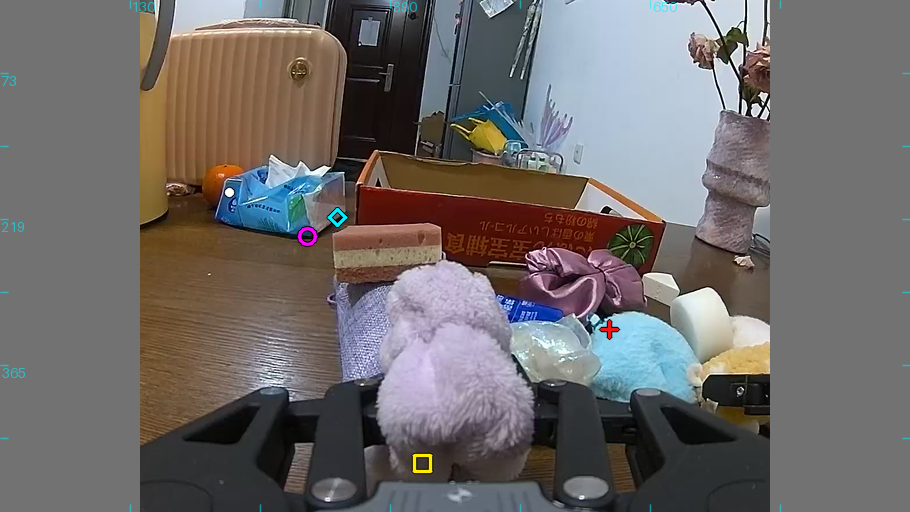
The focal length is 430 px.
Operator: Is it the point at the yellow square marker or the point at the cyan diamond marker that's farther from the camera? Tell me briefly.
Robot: The point at the cyan diamond marker lies farther out.
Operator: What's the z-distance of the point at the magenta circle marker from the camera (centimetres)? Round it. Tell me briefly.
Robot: 44cm from the camera.
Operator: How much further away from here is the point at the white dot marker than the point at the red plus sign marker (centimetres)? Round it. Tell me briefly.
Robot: About 16cm further away.
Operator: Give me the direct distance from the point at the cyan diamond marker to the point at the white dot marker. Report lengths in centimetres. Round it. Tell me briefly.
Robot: Estimated: 14cm.
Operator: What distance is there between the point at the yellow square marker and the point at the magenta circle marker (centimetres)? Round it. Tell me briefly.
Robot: That's roughly 40cm.
